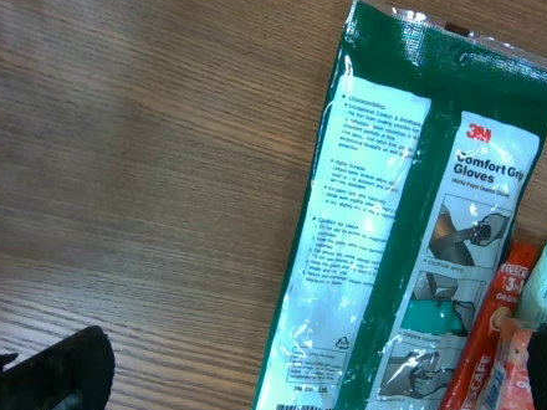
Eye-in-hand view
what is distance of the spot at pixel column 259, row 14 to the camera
22.3 cm
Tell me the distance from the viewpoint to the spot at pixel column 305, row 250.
23.0 cm
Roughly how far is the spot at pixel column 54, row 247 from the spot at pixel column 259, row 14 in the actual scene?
17.4 cm
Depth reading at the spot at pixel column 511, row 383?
21.6 cm
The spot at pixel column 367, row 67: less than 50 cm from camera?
yes
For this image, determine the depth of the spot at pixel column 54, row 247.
24.4 cm
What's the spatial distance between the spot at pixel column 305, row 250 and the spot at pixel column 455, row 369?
12.8 cm
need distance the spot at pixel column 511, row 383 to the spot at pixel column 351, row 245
12.3 cm
